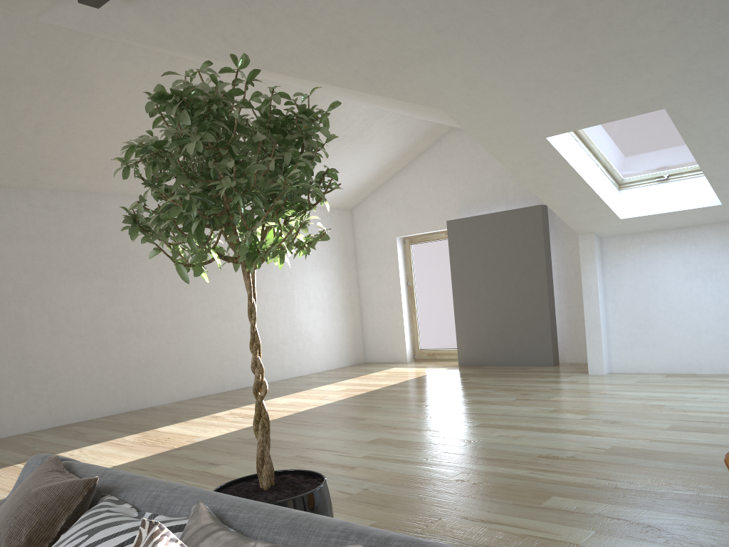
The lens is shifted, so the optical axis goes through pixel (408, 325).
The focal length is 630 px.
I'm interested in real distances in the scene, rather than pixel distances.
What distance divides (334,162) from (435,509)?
6984 mm

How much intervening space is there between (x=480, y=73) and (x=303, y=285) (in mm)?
6039

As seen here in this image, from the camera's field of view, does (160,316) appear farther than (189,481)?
Yes

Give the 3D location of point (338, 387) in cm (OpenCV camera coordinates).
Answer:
(-94, 84, 855)

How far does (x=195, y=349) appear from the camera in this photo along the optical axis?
883cm

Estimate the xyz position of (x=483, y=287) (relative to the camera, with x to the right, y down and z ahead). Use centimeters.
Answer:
(112, -57, 940)

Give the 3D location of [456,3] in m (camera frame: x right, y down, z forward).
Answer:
(0.33, -2.19, 4.30)

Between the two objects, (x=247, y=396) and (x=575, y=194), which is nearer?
(x=575, y=194)

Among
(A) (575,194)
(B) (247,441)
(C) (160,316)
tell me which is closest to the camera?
(B) (247,441)

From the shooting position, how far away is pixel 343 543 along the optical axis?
4.54 feet

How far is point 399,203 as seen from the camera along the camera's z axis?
1065 cm

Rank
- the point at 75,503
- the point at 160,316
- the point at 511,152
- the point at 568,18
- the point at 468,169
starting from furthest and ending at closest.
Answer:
the point at 468,169 → the point at 160,316 → the point at 511,152 → the point at 568,18 → the point at 75,503

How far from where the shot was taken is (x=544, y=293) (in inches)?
346

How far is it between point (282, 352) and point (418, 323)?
240 centimetres

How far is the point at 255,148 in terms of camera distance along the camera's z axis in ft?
7.04

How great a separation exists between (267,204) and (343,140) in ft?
23.5

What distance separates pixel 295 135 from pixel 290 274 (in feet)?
27.0

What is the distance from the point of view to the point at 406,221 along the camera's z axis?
10.6 metres

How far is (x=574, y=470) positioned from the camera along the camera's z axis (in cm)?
396

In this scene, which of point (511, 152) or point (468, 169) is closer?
point (511, 152)

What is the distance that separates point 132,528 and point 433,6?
395 cm

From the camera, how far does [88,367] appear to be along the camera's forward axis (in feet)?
25.3

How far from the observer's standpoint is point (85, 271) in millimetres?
7708
